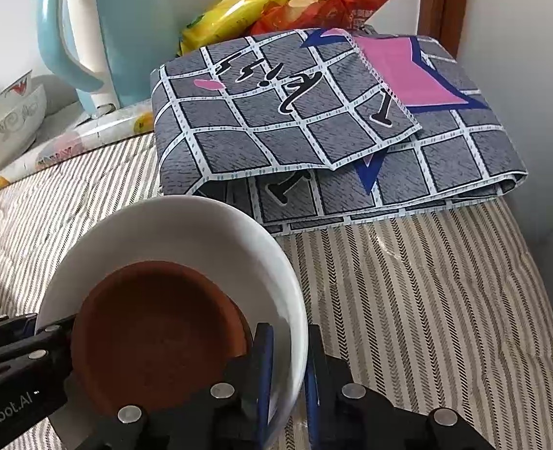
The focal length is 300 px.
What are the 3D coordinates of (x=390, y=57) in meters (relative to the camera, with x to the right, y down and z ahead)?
(0.090, -0.139, 0.204)

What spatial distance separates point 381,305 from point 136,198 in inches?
7.71

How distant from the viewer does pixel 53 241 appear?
0.689ft

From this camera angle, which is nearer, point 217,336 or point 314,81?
point 217,336

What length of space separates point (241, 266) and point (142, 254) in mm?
52

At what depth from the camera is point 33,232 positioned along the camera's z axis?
22.1 cm

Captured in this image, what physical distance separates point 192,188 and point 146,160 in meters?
0.136

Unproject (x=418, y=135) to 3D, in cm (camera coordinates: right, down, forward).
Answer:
(9.9, -6.6, 19.0)

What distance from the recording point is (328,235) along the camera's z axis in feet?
0.599

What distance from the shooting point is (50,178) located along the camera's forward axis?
26.7 centimetres

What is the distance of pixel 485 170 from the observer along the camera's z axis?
0.161 meters

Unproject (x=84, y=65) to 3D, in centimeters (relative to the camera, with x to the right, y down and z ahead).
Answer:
(-19.7, -17.0, 23.1)

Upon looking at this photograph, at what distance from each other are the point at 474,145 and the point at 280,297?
0.170m

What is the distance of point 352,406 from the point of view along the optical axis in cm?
6.6

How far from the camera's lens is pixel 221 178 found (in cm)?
14.7

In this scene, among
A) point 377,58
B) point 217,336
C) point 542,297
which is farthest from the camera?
point 377,58

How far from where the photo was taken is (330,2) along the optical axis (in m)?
0.205

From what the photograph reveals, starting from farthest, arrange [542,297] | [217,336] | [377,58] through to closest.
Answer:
[377,58]
[542,297]
[217,336]

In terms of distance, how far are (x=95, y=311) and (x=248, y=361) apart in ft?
0.223

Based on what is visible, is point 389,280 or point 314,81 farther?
point 314,81

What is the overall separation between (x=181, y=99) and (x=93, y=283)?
0.133 m

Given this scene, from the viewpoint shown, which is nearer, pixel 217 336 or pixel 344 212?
pixel 217 336

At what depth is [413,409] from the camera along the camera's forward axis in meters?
0.117
